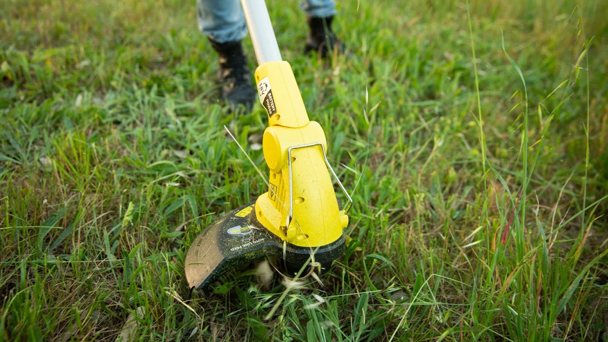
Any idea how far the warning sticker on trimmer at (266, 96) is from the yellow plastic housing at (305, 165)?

14.1 cm

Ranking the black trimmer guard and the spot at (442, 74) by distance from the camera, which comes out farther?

the spot at (442, 74)

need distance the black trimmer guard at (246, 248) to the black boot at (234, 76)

65.5 cm

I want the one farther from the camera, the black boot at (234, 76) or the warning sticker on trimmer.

the black boot

